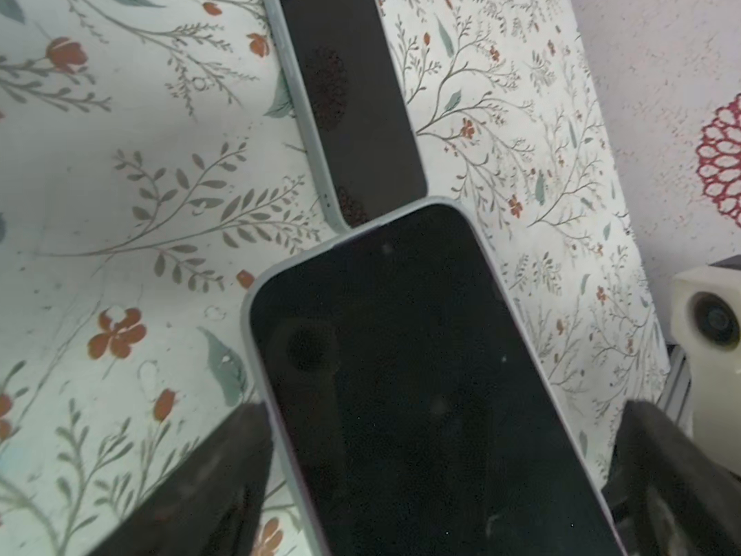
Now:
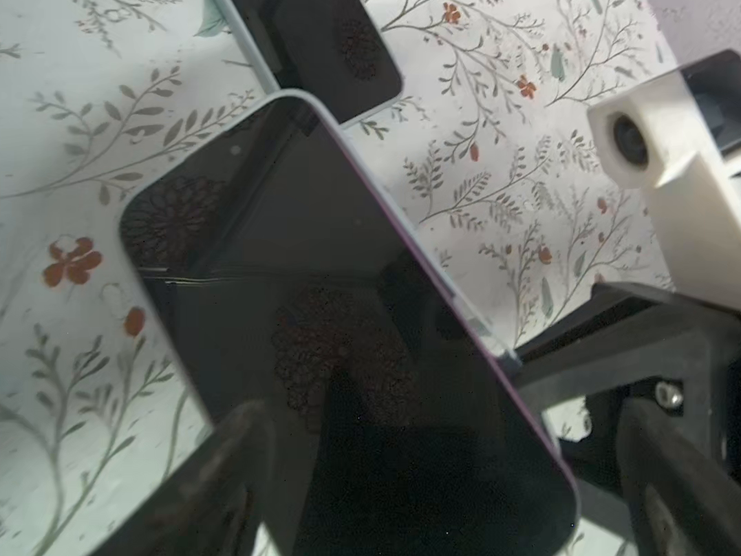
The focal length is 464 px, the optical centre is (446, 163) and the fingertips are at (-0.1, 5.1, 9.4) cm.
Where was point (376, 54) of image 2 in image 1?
[409, 157]
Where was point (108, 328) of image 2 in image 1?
[138, 410]
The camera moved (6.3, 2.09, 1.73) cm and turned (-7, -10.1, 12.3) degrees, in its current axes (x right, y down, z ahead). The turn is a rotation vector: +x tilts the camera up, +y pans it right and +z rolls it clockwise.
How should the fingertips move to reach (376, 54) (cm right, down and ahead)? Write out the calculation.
Match in image 1: (409, 157)
Lens distortion: small
With the camera's turn undone = (409, 157) rotated by (7, 10.1, -12.3) degrees = (484, 99)
Disparity in x = 484 - 376 = 108 px
Pixels from centre = 484 - 446 = 38 px
Depth = (focal length * move right - pixels from centre * move ahead) / disparity = (464 * 6.3 - 38 * 1.73) / 108 = (2923.2 - 65.74) / 108 = 2857.46 / 108 = 26.5 cm
Right of the camera: about -4.0 cm
Down from the camera: about -5.8 cm
From the fingertips = (right, down, depth) - fingertips = (-4.0, -5.8, 26.5) - (-0.1, 5.1, 9.4) = (-3.9, -10.9, 17.1) cm
Would the fingertips close on that exact spot? no
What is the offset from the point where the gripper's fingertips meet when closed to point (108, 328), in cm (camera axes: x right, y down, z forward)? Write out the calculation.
Match in image 1: (138, 410)
Lens distortion: small
With the camera's turn undone = (138, 410) rotated by (7, 10.1, -12.3) degrees = (302, 368)
Disparity in x = 302 - 108 = 194 px
Pixels from centre = 302 - 446 = -144 px
Depth = (focal length * move right - pixels from centre * move ahead) / disparity = (464 * 6.3 - (-144) * 1.73) / 194 = (2923.2 - (-249.12)) / 194 = 3172.32 / 194 = 16.4 cm
Right of the camera: about -11.9 cm
Down from the camera: about 5.4 cm
From the fingertips = (right, down, depth) - fingertips = (-11.9, 5.4, 16.4) - (-0.1, 5.1, 9.4) = (-11.8, 0.3, 7.0) cm
Would the fingertips close on that exact spot? no
